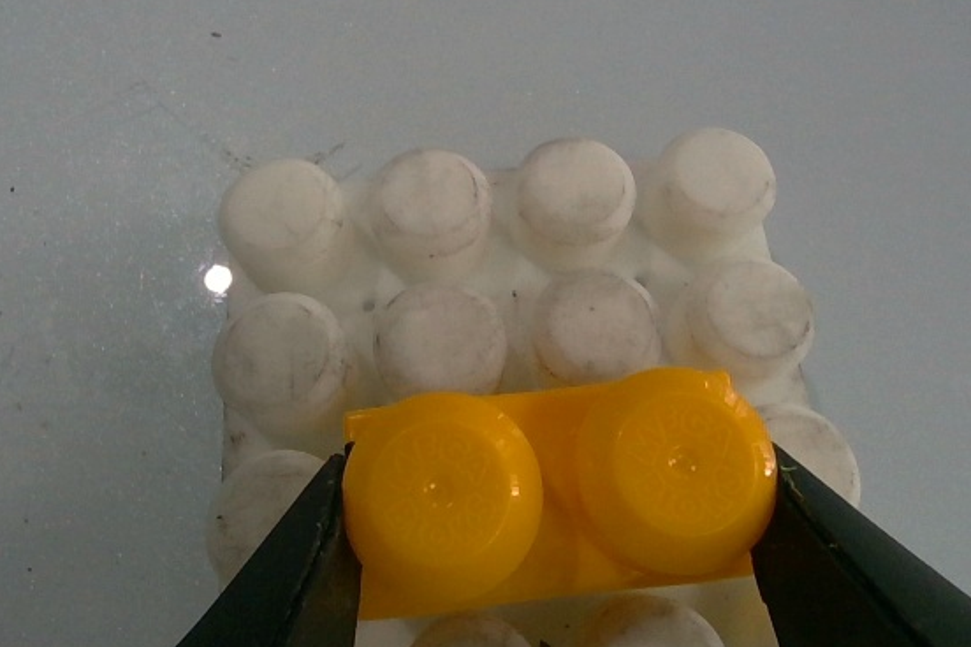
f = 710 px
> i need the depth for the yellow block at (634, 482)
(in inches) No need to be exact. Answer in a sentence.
The range from the camera to the yellow block at (634, 482) is 3 inches.
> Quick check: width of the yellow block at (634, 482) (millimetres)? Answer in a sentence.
For the yellow block at (634, 482), the width is 28 millimetres.
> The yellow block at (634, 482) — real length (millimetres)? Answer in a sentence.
In the real world, the longest dimension of the yellow block at (634, 482) is about 53 millimetres.
